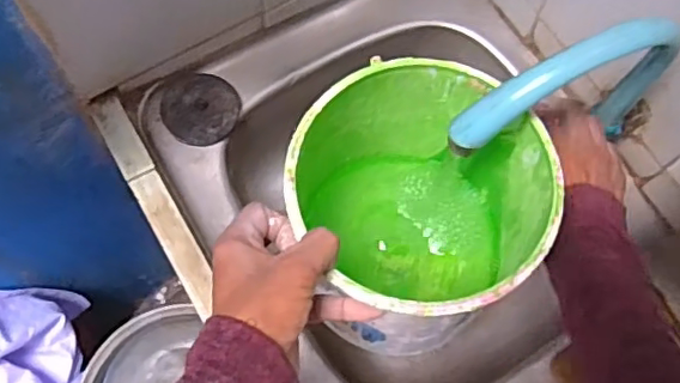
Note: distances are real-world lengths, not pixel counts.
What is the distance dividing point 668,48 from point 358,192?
0.27 meters

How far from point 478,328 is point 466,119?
1.273ft

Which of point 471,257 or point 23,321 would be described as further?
point 23,321

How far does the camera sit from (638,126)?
0.66 metres

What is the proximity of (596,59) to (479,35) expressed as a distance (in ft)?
1.19

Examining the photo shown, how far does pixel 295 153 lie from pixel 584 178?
0.23 meters

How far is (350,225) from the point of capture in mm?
619

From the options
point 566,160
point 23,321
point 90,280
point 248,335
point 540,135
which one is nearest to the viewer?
point 248,335

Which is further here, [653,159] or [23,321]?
[23,321]

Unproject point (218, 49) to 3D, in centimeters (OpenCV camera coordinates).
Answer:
(-12.9, -15.1, 72.5)

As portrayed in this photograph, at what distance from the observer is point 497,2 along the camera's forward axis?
773 mm

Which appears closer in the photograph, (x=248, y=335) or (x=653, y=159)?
(x=248, y=335)

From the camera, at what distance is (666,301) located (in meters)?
0.66

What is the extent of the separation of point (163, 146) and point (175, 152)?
1.6 cm

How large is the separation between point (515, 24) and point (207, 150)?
36.9 centimetres

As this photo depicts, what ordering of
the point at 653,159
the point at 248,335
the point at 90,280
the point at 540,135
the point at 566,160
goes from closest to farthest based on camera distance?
the point at 248,335 → the point at 540,135 → the point at 566,160 → the point at 653,159 → the point at 90,280

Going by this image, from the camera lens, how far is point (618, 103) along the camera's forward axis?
0.58 metres

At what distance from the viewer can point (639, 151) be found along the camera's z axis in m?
0.69

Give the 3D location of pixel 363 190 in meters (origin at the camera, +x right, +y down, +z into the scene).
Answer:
(0.021, -0.001, 0.618)

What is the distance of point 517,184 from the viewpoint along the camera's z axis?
1.723 feet

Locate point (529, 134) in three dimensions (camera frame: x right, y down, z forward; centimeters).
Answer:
(13.2, -4.0, 47.6)

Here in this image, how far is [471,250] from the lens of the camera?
0.60 m

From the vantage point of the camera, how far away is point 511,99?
0.43 metres
